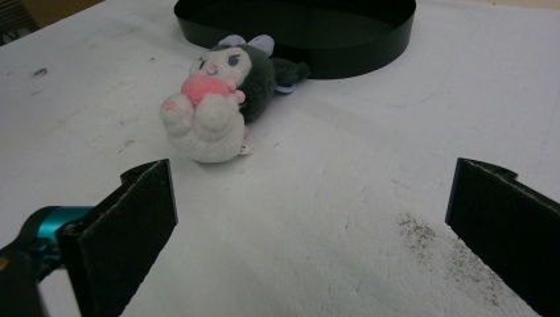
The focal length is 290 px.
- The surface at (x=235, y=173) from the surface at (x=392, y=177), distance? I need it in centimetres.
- 10.3 centimetres
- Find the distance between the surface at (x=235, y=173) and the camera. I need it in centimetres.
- 20.0 centimetres
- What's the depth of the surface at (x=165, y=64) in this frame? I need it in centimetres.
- 32.4 centimetres
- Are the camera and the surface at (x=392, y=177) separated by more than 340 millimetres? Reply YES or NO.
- NO
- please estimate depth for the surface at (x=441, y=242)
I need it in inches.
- 5.8 inches
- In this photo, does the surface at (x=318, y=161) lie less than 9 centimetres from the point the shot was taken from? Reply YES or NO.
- NO
